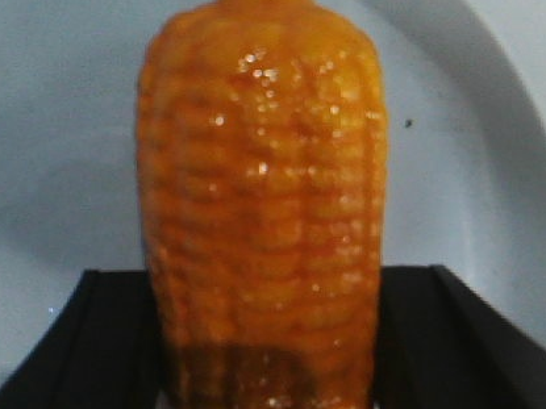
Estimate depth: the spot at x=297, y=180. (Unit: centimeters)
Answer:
9.1
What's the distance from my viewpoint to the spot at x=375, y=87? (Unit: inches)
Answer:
3.8
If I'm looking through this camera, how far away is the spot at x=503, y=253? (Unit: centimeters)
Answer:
15.0
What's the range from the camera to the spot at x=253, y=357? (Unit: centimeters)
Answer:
9.7
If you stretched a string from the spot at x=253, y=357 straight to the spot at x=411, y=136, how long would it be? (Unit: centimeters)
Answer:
6.8
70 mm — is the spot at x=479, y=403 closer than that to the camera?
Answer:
No
